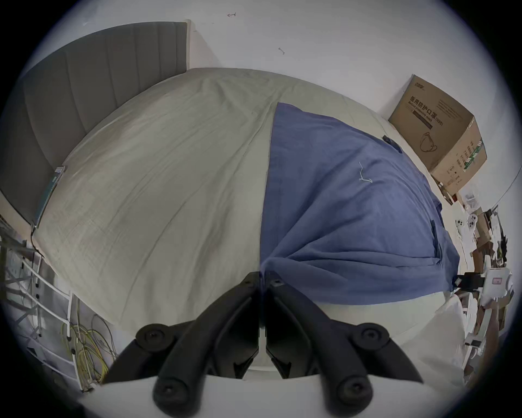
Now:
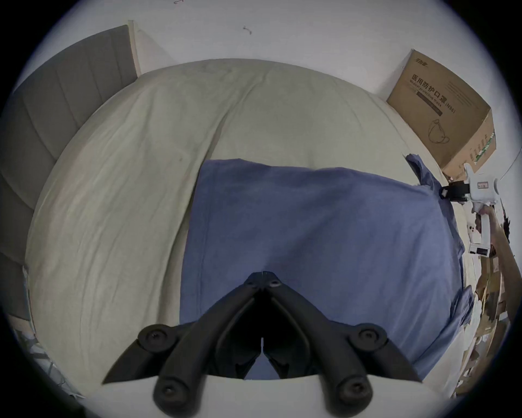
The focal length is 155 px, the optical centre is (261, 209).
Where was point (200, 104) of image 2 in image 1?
[255, 94]
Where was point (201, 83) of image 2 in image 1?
[251, 83]
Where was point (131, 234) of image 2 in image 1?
[226, 130]
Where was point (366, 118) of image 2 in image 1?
[360, 122]
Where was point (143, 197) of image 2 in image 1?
[232, 120]
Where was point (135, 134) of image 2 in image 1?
[214, 98]
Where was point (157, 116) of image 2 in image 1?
[227, 94]
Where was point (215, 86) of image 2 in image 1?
[261, 88]
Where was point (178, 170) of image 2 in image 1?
[252, 116]
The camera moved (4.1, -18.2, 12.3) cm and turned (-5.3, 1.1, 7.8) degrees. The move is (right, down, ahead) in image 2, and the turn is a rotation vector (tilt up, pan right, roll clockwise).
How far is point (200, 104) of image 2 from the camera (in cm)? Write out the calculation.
In image 1: (255, 94)
Lens distortion: too large to triangulate
Depth by eye ≈ 23.3 cm
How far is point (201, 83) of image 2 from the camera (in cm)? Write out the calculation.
In image 1: (251, 83)
Lens distortion: too large to triangulate
Depth by eye ≈ 29.4 cm
